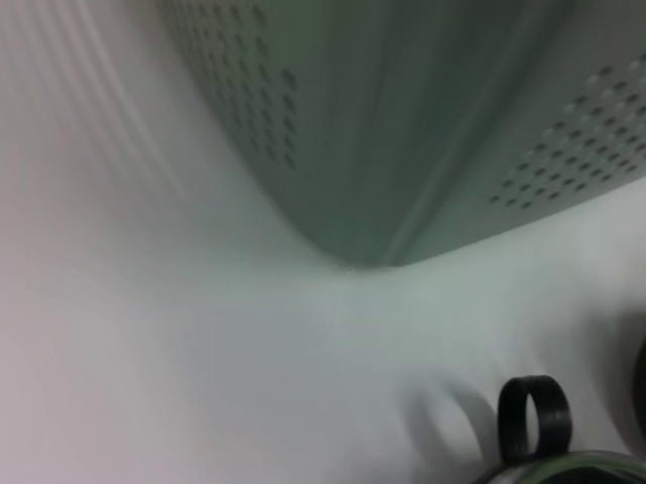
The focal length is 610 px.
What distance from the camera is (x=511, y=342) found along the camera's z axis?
0.741ft

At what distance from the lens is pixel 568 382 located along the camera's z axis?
0.22 meters

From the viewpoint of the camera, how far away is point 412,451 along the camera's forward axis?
0.685 feet

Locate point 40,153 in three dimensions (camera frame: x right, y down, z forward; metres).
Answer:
(-0.104, -0.035, 0.235)

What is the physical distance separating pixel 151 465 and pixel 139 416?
0.02 metres

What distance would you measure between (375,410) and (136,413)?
80 millimetres

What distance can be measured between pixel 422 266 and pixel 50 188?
14.2 cm

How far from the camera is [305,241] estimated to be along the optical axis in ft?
0.76

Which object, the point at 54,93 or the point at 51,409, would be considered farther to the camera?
the point at 54,93

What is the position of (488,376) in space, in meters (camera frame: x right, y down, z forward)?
(0.061, 0.047, 0.220)

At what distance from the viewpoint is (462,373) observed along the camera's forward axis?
0.22 metres

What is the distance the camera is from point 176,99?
248mm

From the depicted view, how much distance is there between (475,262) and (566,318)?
0.04m

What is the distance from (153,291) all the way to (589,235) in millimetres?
170

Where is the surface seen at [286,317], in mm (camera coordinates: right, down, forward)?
(-11, 26, 221)

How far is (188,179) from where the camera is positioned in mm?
236

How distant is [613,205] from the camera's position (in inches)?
9.95

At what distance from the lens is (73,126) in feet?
0.79

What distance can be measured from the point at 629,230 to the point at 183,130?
183 mm
